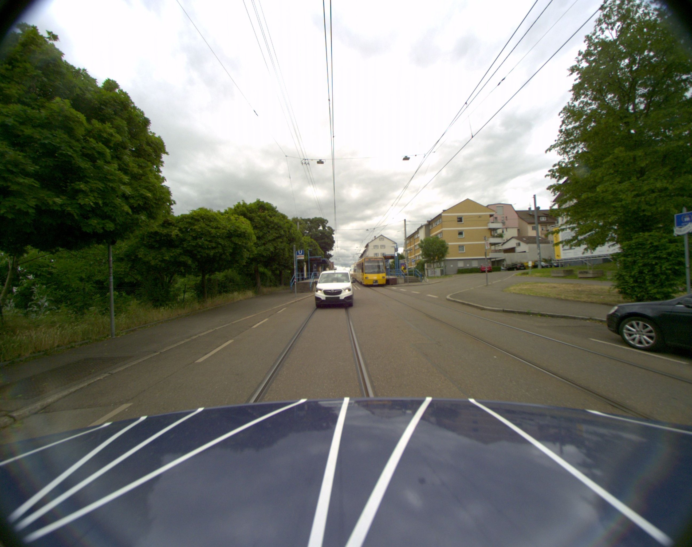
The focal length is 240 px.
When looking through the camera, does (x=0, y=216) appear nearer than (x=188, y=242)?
Yes

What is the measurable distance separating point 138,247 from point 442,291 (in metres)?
18.5

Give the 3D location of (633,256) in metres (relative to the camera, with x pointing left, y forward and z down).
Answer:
(-9.47, 8.05, -0.64)

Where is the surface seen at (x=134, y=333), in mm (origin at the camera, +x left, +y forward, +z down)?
(6566, 7507, 1781)

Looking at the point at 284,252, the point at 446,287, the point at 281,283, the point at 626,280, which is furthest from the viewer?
the point at 281,283

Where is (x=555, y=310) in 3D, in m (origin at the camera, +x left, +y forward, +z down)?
(-7.81, 9.10, 1.29)

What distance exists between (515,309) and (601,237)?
4.25 meters

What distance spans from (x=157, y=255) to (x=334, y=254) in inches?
2238

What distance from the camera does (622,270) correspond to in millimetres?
8342

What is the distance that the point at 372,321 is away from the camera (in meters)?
8.75

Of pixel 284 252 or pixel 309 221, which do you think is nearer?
pixel 284 252

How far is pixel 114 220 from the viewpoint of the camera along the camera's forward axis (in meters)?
4.56

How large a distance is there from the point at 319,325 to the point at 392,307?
16.7 ft

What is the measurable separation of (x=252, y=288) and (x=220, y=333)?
12811mm

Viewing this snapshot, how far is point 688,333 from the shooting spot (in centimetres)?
390

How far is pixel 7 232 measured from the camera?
141 inches

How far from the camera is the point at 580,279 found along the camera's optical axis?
70.3 ft

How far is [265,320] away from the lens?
9.41 meters

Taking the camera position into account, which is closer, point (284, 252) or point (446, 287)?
point (284, 252)

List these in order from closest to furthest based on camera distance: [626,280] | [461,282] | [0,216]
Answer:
[0,216] < [626,280] < [461,282]

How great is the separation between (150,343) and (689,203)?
18.9m

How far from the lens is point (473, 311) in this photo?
10.2 meters

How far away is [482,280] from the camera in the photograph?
2641 cm
